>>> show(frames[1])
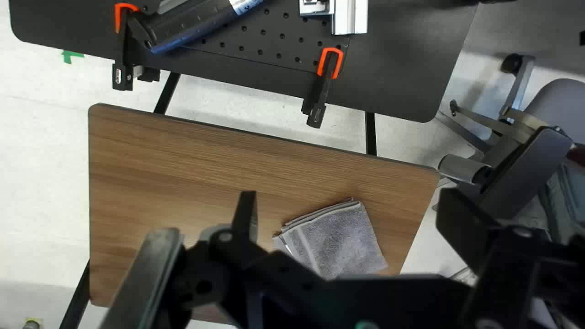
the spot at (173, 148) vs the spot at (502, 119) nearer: the spot at (173, 148)
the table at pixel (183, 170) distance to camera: 24in
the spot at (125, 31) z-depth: 20in
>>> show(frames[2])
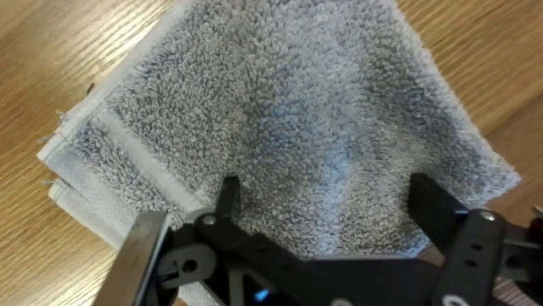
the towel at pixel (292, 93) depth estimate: 6in
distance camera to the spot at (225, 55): 6in
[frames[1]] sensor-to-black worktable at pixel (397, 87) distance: 21in
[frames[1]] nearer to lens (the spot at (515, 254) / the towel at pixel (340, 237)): the spot at (515, 254)
